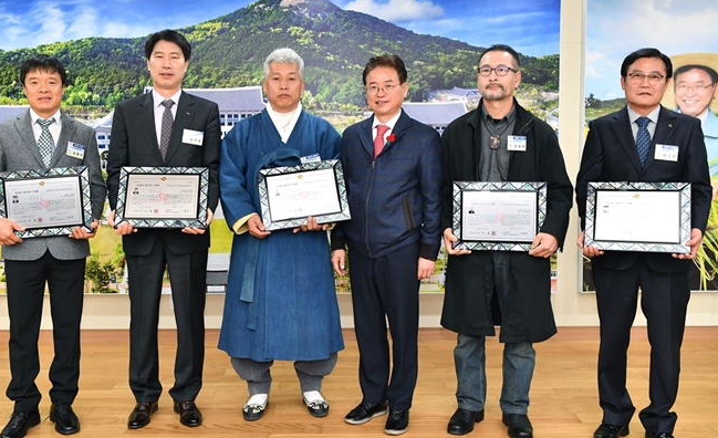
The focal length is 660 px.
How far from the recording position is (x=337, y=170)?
3.12 m

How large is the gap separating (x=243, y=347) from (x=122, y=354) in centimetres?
177

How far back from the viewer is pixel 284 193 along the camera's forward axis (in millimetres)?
3104

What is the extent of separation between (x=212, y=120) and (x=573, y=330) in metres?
3.25

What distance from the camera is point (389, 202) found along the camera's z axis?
3074 millimetres

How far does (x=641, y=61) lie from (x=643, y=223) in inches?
27.9

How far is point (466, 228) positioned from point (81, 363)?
2824 mm

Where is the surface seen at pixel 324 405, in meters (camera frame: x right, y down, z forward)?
(-0.18, 0.96, 3.38)

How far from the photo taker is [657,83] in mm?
2878

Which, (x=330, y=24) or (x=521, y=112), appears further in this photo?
(x=330, y=24)

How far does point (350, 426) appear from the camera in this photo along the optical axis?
3.22 meters

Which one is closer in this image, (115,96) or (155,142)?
(155,142)

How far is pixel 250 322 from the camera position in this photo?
10.5 ft

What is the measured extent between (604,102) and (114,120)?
3452mm

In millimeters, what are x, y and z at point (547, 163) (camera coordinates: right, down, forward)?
(858, -255, 3006)

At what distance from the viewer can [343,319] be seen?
4997 mm

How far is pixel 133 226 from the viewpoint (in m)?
3.07

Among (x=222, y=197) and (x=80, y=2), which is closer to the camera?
(x=222, y=197)

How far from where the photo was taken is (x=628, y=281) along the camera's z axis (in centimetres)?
293

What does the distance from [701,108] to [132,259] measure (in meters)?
4.11

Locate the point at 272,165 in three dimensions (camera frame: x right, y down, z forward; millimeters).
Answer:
(-414, -257, 3142)
